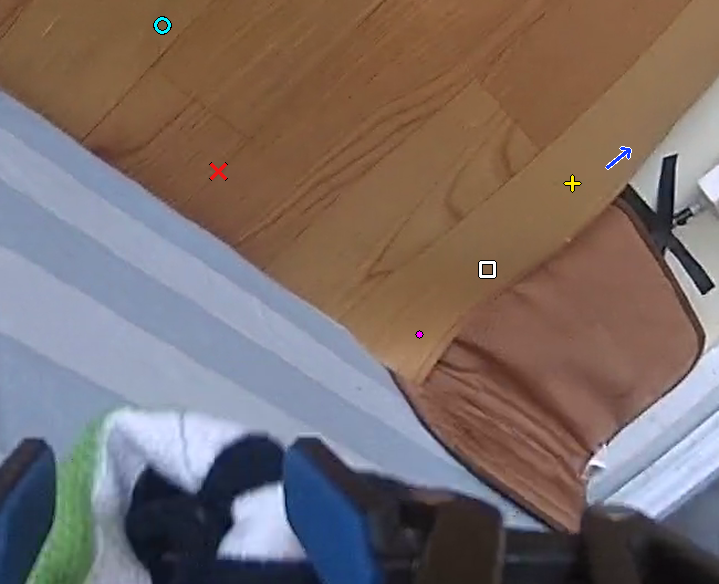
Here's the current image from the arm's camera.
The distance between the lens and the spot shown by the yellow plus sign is 64.9cm.
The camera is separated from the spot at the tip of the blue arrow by 64.6cm.
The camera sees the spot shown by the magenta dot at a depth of 71.0cm.
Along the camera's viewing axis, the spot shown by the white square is 68.6cm out.
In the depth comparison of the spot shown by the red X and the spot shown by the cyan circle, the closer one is the spot shown by the cyan circle.
